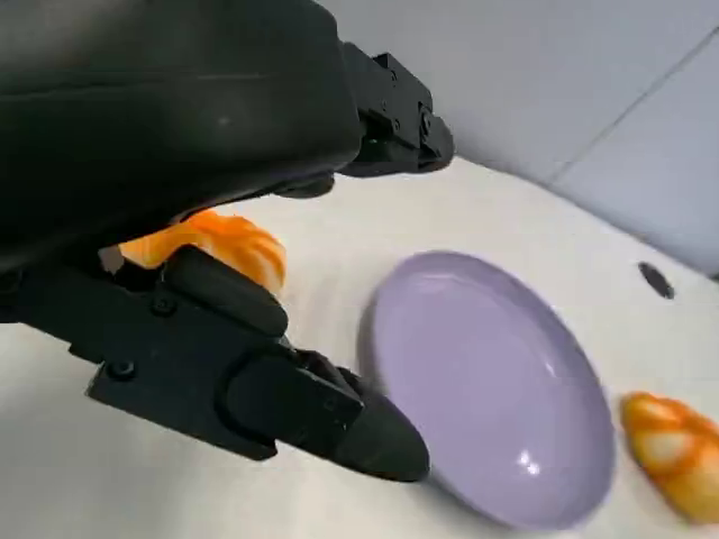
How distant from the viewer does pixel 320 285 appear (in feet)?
1.030

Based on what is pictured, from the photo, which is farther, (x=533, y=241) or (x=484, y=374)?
(x=533, y=241)

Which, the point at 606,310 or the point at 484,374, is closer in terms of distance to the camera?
the point at 484,374

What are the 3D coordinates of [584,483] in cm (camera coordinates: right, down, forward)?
(14.2, 13.8, 28.4)

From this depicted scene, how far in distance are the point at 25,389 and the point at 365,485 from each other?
6.65 inches

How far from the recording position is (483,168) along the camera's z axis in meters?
0.581

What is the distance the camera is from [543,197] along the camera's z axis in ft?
2.040

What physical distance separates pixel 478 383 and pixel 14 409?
26.9 centimetres

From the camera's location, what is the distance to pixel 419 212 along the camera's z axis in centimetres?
43.6

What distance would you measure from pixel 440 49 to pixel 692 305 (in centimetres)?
51.6

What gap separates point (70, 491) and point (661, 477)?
0.384m

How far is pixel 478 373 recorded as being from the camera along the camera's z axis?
32.9 cm

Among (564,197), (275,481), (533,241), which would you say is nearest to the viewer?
(275,481)

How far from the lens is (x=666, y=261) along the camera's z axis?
70.4cm

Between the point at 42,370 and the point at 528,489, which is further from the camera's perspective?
the point at 528,489

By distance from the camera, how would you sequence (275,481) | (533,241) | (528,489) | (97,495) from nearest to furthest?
(97,495) → (275,481) → (528,489) → (533,241)

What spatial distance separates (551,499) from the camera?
0.888 ft

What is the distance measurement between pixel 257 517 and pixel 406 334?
0.512 ft

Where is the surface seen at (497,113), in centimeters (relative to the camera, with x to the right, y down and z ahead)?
(15.5, -18.6, 52.0)

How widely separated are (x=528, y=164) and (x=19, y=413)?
1.843 ft

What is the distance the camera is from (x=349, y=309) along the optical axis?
0.314 m

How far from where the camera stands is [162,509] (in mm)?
188

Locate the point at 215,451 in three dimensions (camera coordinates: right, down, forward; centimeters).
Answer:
(-7.3, 8.8, 21.3)
